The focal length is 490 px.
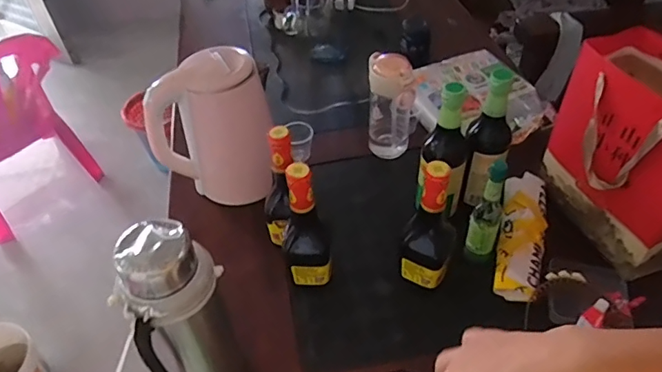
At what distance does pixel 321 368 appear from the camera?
0.644 meters

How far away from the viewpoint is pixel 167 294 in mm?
454

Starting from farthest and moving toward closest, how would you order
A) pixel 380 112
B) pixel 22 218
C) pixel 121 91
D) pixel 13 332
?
pixel 121 91, pixel 22 218, pixel 13 332, pixel 380 112

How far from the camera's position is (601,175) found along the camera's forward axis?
2.243 ft

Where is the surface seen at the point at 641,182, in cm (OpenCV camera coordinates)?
(40.1, -0.5, 63.3)

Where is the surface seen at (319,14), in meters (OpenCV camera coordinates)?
(-0.028, -0.429, 1.222)

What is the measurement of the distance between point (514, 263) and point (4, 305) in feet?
4.849

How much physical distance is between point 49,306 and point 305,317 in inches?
44.87

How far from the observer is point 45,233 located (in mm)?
1671

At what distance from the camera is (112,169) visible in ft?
6.687

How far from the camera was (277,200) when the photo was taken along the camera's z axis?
28.03 inches

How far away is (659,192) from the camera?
625 mm

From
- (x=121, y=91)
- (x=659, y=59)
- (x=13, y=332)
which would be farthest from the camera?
(x=121, y=91)

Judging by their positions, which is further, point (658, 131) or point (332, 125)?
point (332, 125)

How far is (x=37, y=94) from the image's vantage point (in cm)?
161.4

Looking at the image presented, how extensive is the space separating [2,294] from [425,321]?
1.405m

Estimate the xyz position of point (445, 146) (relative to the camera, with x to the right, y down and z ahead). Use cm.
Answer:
(16.2, -5.6, 69.0)

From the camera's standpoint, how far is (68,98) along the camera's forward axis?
7.252 ft

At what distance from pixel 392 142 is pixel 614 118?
38.1 centimetres

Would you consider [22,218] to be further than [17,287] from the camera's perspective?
Yes

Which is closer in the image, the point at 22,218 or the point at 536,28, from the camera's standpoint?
the point at 536,28

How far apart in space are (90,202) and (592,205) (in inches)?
65.08

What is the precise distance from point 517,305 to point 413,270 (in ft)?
0.500
